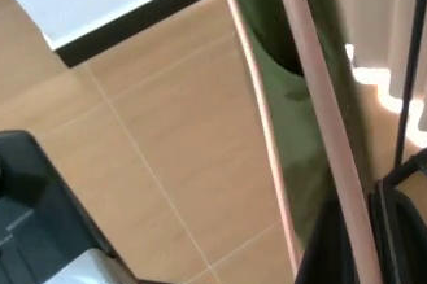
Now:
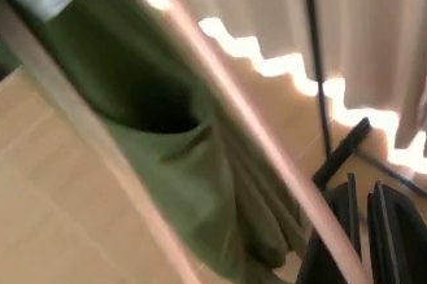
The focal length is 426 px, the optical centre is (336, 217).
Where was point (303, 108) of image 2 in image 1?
[381, 119]
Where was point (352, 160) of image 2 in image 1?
[418, 175]
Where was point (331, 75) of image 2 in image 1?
[416, 96]
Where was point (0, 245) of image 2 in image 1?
[89, 177]
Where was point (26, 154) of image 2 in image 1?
[130, 105]
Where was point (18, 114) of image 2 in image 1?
[133, 70]
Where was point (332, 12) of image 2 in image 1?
out of view
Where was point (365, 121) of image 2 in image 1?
out of view
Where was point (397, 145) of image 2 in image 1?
out of view
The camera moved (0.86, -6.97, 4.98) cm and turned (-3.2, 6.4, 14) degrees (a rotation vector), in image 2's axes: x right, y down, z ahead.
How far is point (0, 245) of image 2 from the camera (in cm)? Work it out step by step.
Match in image 1: (89, 177)
Lens distortion: too large to triangulate
Depth ≈ 122.5 cm
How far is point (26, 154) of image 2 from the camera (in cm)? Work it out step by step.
Match in image 1: (130, 105)
Lens distortion: too large to triangulate
Depth ≈ 131.6 cm
